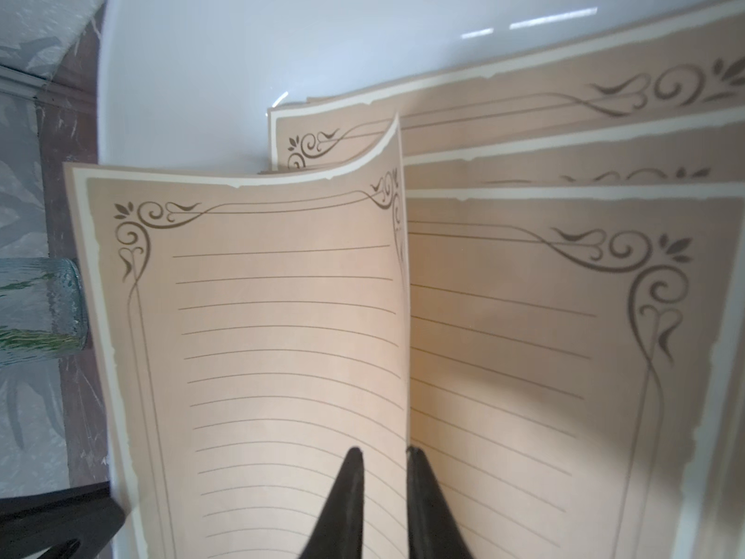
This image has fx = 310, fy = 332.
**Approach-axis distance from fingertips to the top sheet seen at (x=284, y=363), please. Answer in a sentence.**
Ignoring sideways offset, the top sheet seen at (x=284, y=363) is ahead of the fingertips along the tool axis by 2.6 in.

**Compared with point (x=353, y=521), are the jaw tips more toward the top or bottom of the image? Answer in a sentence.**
The jaw tips are nearer the top of the image than point (x=353, y=521).

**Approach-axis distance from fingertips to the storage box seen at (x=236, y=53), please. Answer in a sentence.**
Ignoring sideways offset, the storage box seen at (x=236, y=53) is ahead of the fingertips along the tool axis by 3.5 in.

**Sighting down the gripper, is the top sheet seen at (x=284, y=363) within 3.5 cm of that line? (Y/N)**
N

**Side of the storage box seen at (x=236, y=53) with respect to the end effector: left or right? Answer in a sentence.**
Horizontally, the storage box seen at (x=236, y=53) is offset from the gripper to the left.

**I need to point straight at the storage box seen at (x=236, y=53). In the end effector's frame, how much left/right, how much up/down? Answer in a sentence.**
To line the gripper up with the storage box seen at (x=236, y=53) in its own frame, it should move 2.4 in to the left and 4.3 in up.

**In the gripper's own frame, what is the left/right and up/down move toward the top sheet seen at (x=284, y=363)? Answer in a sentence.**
The sideways and vertical offset from the gripper's axis to the top sheet seen at (x=284, y=363) is 2.1 in to the left and 0.8 in down.

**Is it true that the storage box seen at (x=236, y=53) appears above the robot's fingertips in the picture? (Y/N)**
Y.

